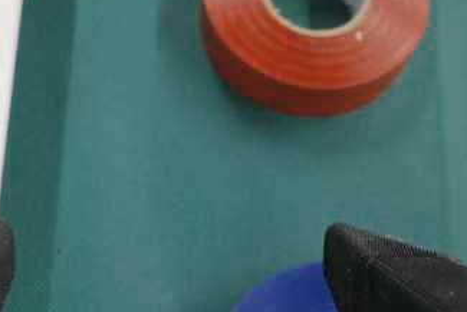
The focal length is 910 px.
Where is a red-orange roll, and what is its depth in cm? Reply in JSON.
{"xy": [293, 68], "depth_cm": 28.5}
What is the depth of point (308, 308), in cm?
25.6
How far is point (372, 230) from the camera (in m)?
0.285
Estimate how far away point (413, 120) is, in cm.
30.1
